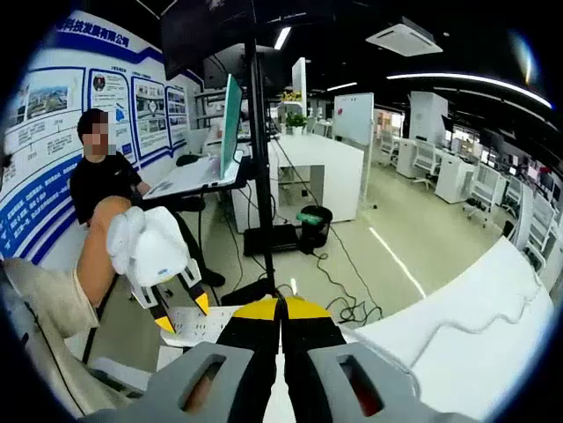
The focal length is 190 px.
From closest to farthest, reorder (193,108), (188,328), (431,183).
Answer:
(188,328)
(431,183)
(193,108)

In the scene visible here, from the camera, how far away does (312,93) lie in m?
4.330

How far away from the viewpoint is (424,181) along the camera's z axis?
271.0cm

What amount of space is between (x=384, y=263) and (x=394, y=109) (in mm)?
5353

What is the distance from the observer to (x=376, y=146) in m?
4.282

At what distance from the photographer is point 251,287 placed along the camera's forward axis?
1117mm

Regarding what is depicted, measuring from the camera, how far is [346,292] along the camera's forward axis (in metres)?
1.113

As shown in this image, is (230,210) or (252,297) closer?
(252,297)

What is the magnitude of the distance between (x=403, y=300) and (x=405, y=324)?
105.1 cm

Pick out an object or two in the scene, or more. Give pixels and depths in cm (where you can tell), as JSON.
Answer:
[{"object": "laptop", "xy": [207, 167], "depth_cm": 54.2}, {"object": "seated person", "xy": [106, 176]}, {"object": "black stand", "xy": [259, 159], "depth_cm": 57.0}, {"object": "white table", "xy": [477, 338]}, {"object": "strip", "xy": [198, 324], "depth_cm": 23.3}, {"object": "black bin", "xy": [312, 228], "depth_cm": 148.2}]

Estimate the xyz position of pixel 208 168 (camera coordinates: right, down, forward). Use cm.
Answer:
(-22.3, -13.8, 52.5)

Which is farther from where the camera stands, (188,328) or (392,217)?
(392,217)

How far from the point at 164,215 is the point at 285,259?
52.78 inches

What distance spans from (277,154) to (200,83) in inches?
169.02

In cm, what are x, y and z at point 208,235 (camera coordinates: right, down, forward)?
(-72.9, 21.7, 174.5)

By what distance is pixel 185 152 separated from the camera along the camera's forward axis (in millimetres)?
3169

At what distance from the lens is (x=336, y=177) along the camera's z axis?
160.0cm

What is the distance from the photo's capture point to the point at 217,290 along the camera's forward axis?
3.848 feet
